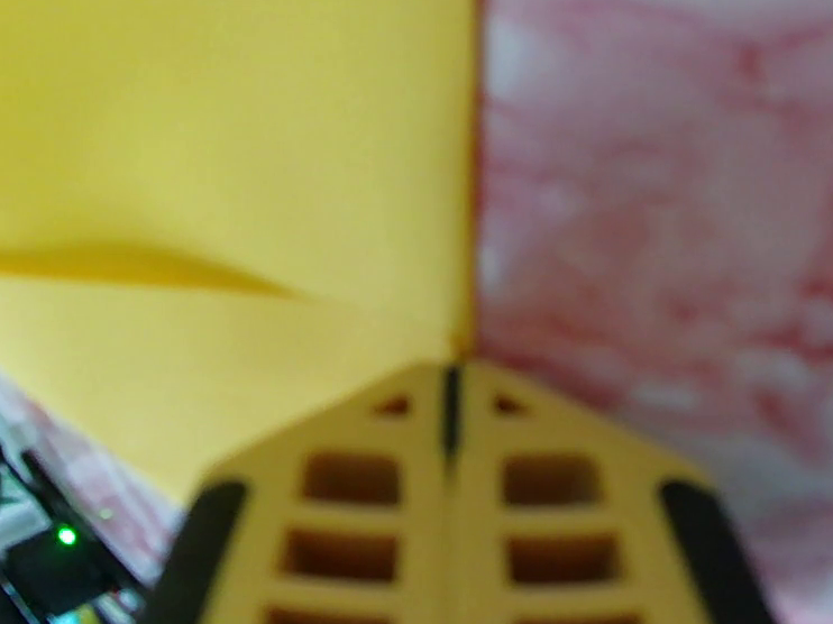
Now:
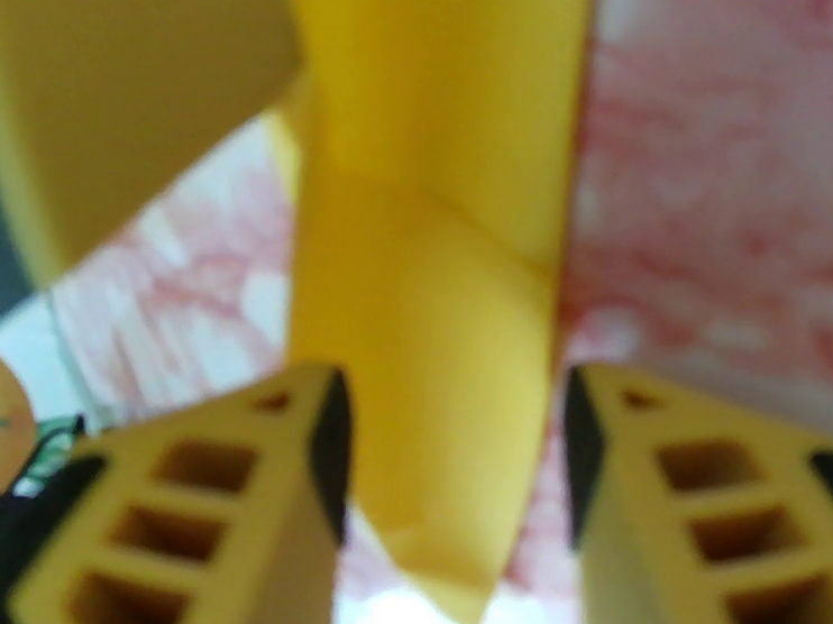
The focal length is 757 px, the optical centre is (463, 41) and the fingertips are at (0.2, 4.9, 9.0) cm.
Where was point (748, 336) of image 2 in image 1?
[679, 397]
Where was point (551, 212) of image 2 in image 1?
[450, 277]
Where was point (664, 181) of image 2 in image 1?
[575, 245]
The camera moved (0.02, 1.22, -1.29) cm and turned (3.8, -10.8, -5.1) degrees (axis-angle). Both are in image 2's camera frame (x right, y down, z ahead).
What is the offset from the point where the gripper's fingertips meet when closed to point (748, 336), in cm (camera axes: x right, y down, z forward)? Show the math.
Match in image 1: (679, 397)
Lens distortion: too large to triangulate
Depth by eye: about 7.9 cm
Right of the camera: about 3.4 cm
Down from the camera: about 3.5 cm
Offset = (right, down, depth) - fingertips = (3.4, 3.5, 7.9) - (0.2, 4.9, 9.0) = (3.2, -1.4, -1.1) cm
Between the fingers? maybe
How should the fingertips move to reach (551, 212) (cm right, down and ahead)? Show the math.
Match in image 1: (450, 277)
Lens distortion: small
With the camera's turn undone = (450, 277) rotated by (-3.8, 10.8, 5.1) degrees = (571, 341)
Disparity in y = 341 - 212 = 129 px
Pixels from centre = 341 - 41 = 300 px
Depth = (focal length * move down - pixels from centre * move ahead) / disparity = (757 * 1.22 - 300 * (-1.29)) / 129 = (923.54 - (-387)) / 129 = 1310.54 / 129 = 10.2 cm
Right of the camera = (x - centre x) * depth / focal length = (551 - 463) * 10.2 / 757 = 1.2 cm
Down from the camera = (y - centre y) * depth / focal length = (212 - 41) * 10.2 / 757 = 2.3 cm
Offset = (right, down, depth) - fingertips = (1.2, 2.3, 10.2) - (0.2, 4.9, 9.0) = (1.0, -2.6, 1.2) cm
Between the fingers? no
